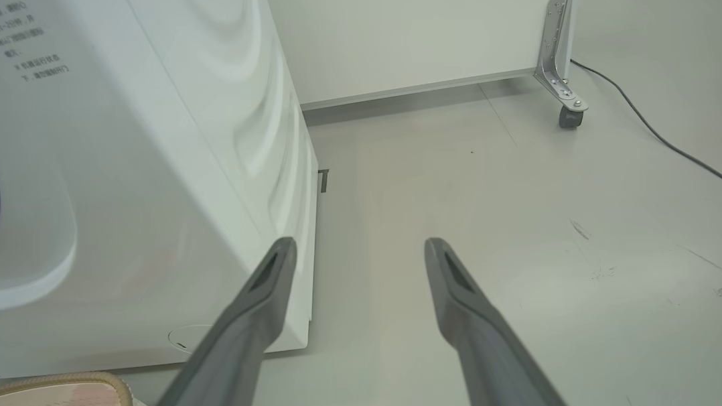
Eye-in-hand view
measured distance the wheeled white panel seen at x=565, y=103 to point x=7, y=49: 896 millimetres
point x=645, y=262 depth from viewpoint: 514 millimetres
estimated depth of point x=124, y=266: 291 millimetres
